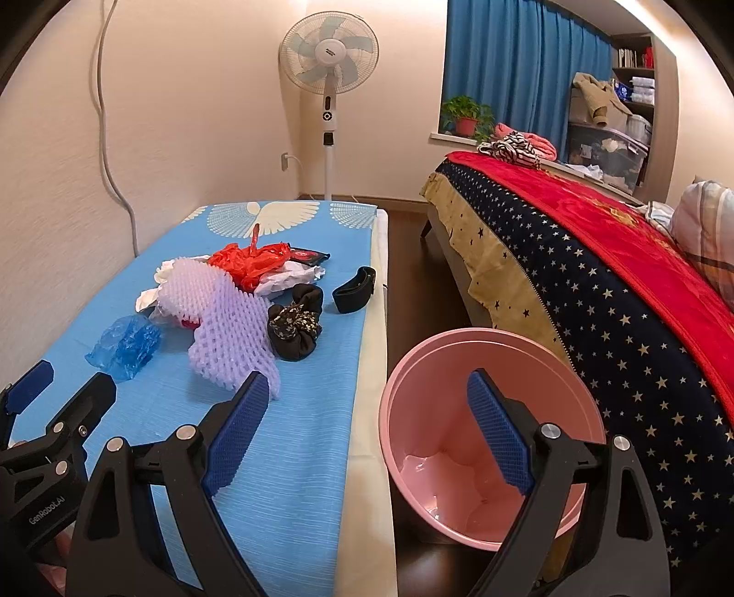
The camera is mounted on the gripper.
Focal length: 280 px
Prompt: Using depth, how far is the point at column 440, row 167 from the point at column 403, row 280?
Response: The distance is about 51.7 centimetres.

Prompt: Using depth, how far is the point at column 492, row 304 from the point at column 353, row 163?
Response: The distance is about 128.6 centimetres.

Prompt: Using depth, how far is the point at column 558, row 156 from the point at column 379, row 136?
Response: The distance is about 170.6 centimetres.

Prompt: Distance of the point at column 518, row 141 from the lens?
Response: I'd say 77.8 centimetres.

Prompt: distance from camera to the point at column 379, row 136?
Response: Looks like 138.4 centimetres.

